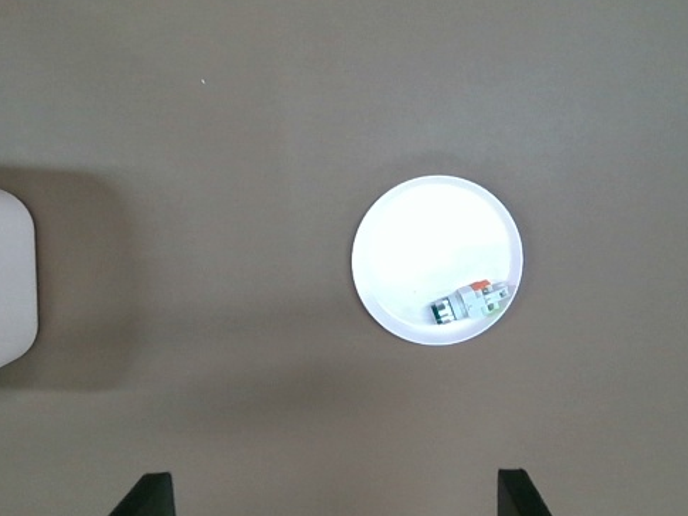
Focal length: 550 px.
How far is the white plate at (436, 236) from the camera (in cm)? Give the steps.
Physical span ≈ 18.5 cm
Opposite edges: (377, 320), (497, 200)
Apparent span = sqrt((497 - 377)^2 + (320 - 200)^2) = 170 px
Depth = focal length * physical span / apparent span = 550 * 18.5 / 170 = 59.9 cm
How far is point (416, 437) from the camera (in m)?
0.641
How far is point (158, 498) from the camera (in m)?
0.138
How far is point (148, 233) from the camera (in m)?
0.621
